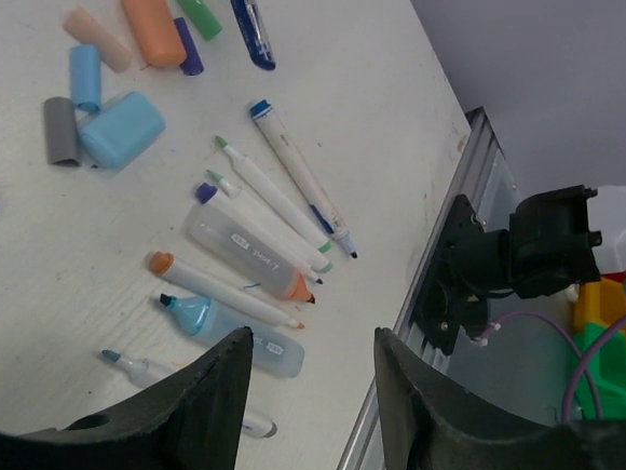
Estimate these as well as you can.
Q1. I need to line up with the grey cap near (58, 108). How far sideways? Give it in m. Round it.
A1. Roughly 0.12 metres left.

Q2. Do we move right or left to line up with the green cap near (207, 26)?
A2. Looks like left.

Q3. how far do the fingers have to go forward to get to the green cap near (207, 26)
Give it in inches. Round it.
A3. Close to 8 inches.

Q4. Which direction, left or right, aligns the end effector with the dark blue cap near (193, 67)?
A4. Easy: left.

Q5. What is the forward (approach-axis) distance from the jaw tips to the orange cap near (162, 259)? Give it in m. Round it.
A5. It's 0.07 metres.

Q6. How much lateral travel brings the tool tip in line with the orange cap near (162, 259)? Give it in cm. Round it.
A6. Roughly 8 centimetres left for the orange cap near (162, 259).

